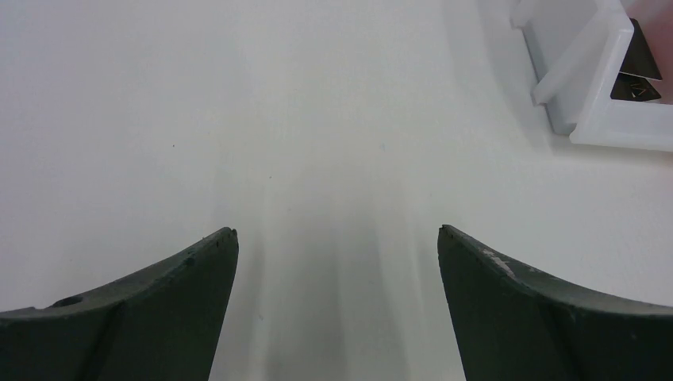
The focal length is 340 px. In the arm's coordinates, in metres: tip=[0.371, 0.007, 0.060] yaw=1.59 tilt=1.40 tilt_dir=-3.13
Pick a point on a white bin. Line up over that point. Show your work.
White bin: at (578, 31)
Spot straight below the gripper: (333, 268)
Error right in the image ~ 0.161 m
Error up in the image ~ 0.146 m
Image right, in the arm's axes = (cos(yaw), sin(yaw)) = (cos(1.59), sin(1.59)) = (-0.019, 1.000)
Image up, in the arm's axes = (-sin(yaw), cos(yaw)) = (-1.000, -0.019)
Move = error right * image right + error up * image up = 0.161 * (-0.019, 1.000) + 0.146 * (-1.000, -0.019) = (-0.149, 0.158) m
Goal = tip + move = (0.371, 0.007) + (-0.149, 0.158) = (0.222, 0.165) m
Length of the move = sqrt((-0.149)**2 + 0.158**2) = 0.217 m
Lined up before the move (within 0.02 m)? 0.217 >= 0.02, so no
